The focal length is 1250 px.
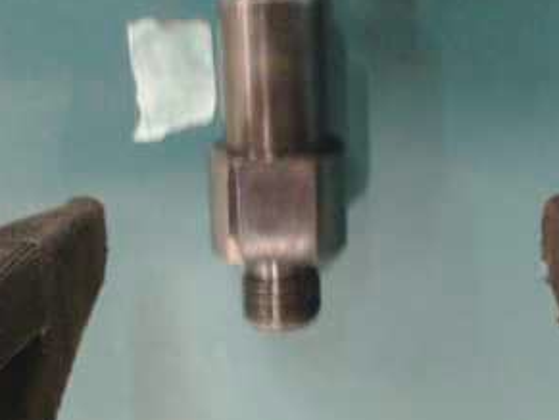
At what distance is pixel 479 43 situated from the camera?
0.185 metres

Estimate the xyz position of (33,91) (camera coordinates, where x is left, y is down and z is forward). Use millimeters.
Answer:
(37, -18, 187)

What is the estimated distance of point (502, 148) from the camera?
19.0 centimetres

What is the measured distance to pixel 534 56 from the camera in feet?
0.608

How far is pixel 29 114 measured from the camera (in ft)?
0.619

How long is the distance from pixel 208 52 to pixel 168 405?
0.193 ft

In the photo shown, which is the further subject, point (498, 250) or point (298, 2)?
point (498, 250)

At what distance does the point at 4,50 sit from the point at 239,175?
4.1 cm

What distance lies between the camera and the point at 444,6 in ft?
0.601

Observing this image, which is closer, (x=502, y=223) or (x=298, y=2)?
(x=298, y=2)

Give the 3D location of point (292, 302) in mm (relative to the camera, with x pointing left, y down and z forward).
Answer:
(-2, 14, 183)

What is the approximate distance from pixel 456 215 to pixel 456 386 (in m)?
0.030

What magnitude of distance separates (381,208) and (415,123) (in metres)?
0.014

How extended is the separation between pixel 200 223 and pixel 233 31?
1.36 inches

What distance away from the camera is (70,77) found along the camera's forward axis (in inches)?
7.36

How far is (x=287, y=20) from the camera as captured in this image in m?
0.172

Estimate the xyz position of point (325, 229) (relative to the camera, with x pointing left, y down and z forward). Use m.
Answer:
(-0.007, 0.003, 0.178)

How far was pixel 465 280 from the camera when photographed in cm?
19.7

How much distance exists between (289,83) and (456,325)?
5.2 cm

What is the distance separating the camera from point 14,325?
12.5 cm
